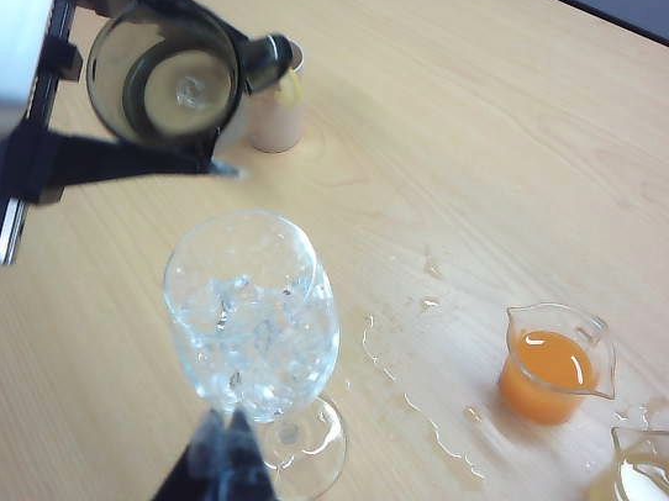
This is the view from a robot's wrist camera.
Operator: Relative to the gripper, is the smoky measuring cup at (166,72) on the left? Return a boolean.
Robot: True
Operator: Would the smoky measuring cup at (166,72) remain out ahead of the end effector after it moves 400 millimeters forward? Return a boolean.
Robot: False
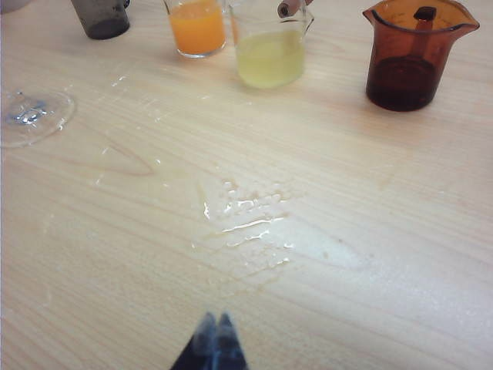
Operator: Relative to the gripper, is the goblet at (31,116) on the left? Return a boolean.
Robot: True
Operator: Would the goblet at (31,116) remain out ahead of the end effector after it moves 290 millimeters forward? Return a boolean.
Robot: False
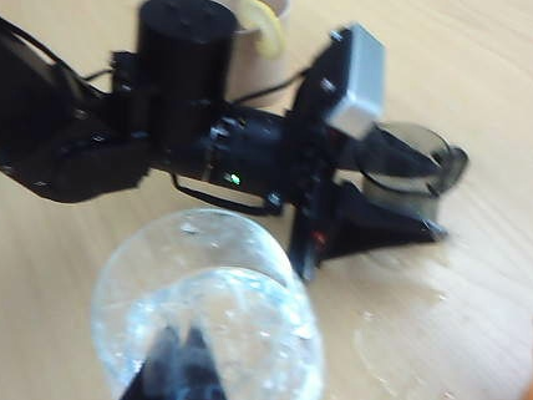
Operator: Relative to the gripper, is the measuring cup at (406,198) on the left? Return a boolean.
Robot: False
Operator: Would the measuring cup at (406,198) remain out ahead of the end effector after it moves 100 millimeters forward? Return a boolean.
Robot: True
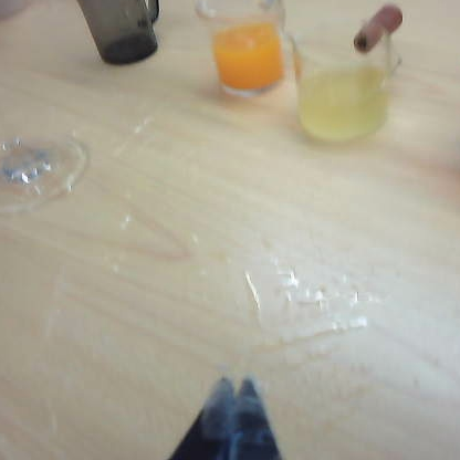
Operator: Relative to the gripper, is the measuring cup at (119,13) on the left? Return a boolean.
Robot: True
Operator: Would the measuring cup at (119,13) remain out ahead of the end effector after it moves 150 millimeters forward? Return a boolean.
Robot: True
